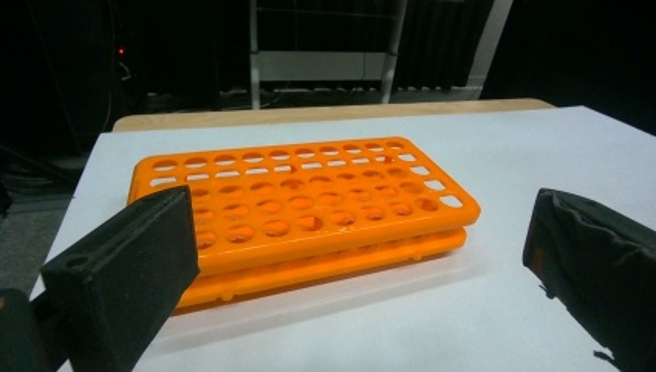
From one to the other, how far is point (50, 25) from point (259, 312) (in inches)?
51.86

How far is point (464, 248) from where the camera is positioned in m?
0.283

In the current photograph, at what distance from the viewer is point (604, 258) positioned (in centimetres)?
6.5

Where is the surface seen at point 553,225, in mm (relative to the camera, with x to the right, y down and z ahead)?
(52, 9, 76)

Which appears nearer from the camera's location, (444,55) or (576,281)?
(576,281)

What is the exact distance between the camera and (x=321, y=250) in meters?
0.213

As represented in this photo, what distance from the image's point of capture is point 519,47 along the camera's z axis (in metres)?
1.366

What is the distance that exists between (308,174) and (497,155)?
11.39 inches

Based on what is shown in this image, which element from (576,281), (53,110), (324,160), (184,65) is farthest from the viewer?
(184,65)

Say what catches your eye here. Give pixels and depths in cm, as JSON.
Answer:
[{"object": "orange rack", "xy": [302, 205], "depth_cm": 24.0}]

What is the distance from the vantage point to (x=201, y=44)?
153.4 cm

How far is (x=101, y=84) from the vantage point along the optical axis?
47.93 inches

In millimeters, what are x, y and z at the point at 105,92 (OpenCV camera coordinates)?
(-823, -349, 1239)

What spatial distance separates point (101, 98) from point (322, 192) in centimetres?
133.5

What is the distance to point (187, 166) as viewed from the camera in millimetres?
270

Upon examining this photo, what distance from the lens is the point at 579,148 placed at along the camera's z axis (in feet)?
1.579

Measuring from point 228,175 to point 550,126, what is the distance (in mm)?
524

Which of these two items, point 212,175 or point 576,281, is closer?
point 576,281
